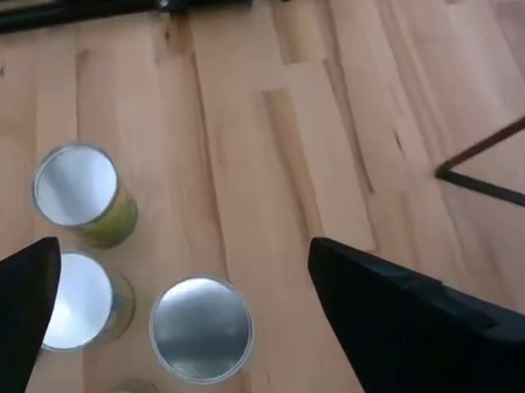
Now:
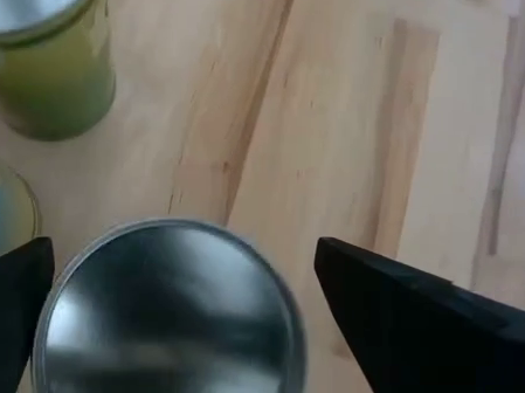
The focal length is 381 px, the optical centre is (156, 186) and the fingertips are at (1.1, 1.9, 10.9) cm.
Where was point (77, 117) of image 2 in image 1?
[127, 228]
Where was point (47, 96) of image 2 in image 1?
[113, 228]
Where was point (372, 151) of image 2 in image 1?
[282, 170]
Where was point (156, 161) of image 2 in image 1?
[173, 230]
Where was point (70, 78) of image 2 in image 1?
[120, 216]
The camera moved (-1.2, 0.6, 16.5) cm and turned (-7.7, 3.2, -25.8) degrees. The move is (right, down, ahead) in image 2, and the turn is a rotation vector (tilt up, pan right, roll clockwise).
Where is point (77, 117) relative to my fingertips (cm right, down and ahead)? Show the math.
In image 1: (127, 228)
Lens distortion: small
With the camera's turn undone = (127, 228) rotated by (7.7, -3.2, 25.8) degrees = (102, 157)
Shift in y = 157 - 117 = 40 px
Pixels from centre = 157 - 186 = -29 px
Depth = (focal length * move down - pixels from centre * move ahead) / shift = (381 * 0.6 - (-29) * 16.5) / 40 = (228.6 - (-478.5)) / 40 = 707.1 / 40 = 17.7 cm
Right of the camera = (x - centre x) * depth / focal length = (77 - 156) * 17.7 / 381 = -3.7 cm
Down from the camera = (y - centre y) * depth / focal length = (117 - 186) * 17.7 / 381 = -3.2 cm
From the fingertips = (right, down, depth) - fingertips = (-3.7, -3.2, 17.7) - (1.1, 1.9, 10.9) = (-4.8, -5.1, 6.8) cm
Between the fingers? no
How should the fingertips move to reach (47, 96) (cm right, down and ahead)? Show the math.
In image 1: (113, 228)
Lens distortion: small
With the camera's turn undone = (113, 228) rotated by (7.7, -3.2, 25.8) degrees = (89, 151)
Shift in y = 151 - 96 = 55 px
Pixels from centre = 151 - 186 = -35 px
Depth = (focal length * move down - pixels from centre * move ahead) / shift = (381 * 0.6 - (-35) * 16.5) / 55 = (228.6 - (-577.5)) / 55 = 806.1 / 55 = 14.7 cm
Right of the camera = (x - centre x) * depth / focal length = (47 - 156) * 14.7 / 381 = -4.2 cm
Down from the camera = (y - centre y) * depth / focal length = (96 - 186) * 14.7 / 381 = -3.5 cm
From the fingertips = (right, down, depth) - fingertips = (-4.2, -3.5, 14.7) - (1.1, 1.9, 10.9) = (-5.3, -5.4, 3.8) cm
Between the fingers? no
